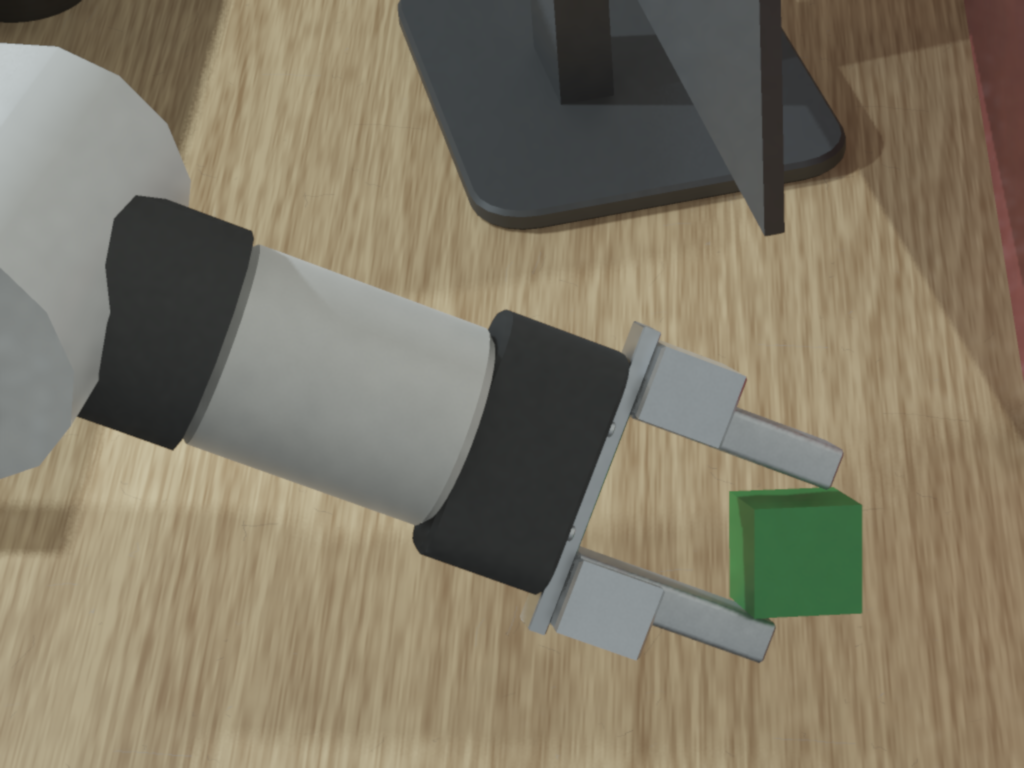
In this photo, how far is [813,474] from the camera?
903mm

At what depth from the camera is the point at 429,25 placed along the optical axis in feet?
4.58

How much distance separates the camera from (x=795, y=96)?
1.32 m

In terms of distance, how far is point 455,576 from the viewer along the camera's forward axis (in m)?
1.08

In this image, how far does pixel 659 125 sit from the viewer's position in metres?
1.31

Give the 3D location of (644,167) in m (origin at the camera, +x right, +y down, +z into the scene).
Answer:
(0.058, -0.095, 1.282)

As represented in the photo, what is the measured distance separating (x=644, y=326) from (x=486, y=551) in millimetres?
84

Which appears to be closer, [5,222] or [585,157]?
[5,222]

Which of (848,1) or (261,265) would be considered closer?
(261,265)

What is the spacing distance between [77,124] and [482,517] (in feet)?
0.55

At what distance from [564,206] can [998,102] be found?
18.9cm

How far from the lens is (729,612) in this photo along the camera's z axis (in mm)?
904

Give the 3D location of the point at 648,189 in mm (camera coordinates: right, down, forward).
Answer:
(59, -84, 1268)

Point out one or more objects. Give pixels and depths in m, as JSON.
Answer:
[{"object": "block", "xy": [795, 552], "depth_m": 0.899}]

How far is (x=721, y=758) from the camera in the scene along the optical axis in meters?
1.00

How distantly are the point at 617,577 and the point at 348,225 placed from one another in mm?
420

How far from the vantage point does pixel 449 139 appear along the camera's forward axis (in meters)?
1.31

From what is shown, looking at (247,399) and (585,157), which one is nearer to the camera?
(247,399)
